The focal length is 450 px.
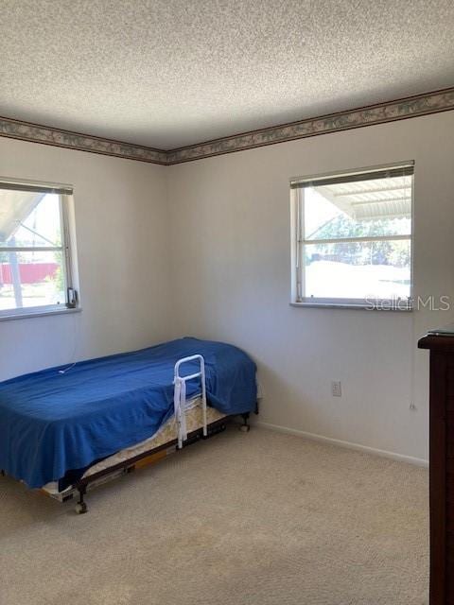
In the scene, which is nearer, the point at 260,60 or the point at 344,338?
the point at 260,60

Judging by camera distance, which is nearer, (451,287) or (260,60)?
(260,60)

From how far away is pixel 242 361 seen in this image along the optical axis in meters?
3.75

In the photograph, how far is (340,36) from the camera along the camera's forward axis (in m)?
2.09

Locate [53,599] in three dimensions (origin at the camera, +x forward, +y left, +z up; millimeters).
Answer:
(1935, 741, -1270)

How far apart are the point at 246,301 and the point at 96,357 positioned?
1345mm

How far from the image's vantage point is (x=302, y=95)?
113 inches

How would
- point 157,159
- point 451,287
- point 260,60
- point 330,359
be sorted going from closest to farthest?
point 260,60
point 451,287
point 330,359
point 157,159

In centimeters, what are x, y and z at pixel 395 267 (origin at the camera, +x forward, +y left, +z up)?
(316, -118, 24)

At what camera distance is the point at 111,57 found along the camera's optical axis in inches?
88.0

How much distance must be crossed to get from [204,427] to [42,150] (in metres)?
2.38

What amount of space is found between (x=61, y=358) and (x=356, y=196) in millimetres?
2546

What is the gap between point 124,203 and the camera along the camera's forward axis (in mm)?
3945

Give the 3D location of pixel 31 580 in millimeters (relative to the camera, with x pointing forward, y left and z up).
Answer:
(2062, 889, -1268)

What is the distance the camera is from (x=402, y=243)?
3117 millimetres

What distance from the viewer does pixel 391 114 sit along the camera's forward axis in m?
3.00

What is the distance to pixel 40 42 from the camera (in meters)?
2.07

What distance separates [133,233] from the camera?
4.04 metres

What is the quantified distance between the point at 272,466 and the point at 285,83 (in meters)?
2.47

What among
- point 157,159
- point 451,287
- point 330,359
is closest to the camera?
point 451,287

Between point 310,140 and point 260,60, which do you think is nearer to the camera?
point 260,60

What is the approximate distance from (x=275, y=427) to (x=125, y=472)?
1.37 metres

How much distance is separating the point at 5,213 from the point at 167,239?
4.97ft
